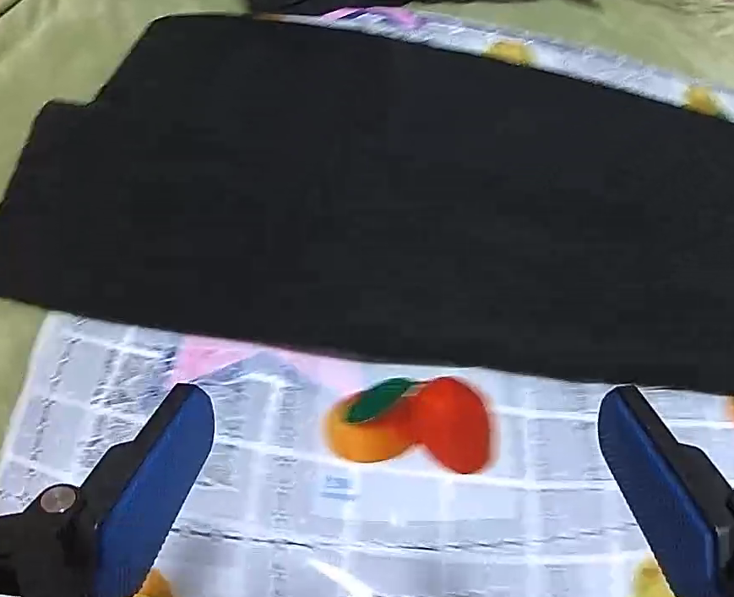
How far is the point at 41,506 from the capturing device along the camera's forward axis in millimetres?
70

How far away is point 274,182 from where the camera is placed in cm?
31.6

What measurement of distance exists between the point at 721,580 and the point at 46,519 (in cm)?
10.6

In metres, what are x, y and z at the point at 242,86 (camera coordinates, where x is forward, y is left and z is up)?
(0.375, 0.100, 0.163)

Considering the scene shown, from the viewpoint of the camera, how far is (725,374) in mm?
270

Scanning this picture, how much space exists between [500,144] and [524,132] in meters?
0.03

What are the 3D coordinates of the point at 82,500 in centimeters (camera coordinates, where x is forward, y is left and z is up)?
(7.3, 4.8, -3.4)

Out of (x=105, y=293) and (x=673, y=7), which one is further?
(x=673, y=7)

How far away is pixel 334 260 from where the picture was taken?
0.29 metres

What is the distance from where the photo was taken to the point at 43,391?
0.747 feet

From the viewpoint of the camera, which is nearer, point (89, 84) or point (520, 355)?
point (520, 355)

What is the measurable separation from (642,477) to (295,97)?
35.7 cm

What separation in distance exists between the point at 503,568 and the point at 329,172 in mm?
250

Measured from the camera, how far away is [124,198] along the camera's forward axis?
28.7cm

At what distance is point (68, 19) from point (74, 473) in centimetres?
50.5

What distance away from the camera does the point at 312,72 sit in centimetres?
39.1

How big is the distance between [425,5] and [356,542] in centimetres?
55.5

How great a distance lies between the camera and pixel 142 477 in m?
0.08

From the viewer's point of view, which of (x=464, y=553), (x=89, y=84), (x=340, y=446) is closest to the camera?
(x=464, y=553)

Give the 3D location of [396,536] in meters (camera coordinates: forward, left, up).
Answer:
(0.213, -0.011, -0.105)

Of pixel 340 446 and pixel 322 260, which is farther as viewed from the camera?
pixel 322 260

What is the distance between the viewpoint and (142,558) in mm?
79

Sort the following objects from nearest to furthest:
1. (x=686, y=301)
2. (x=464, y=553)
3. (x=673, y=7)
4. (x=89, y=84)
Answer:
(x=464, y=553) → (x=686, y=301) → (x=89, y=84) → (x=673, y=7)
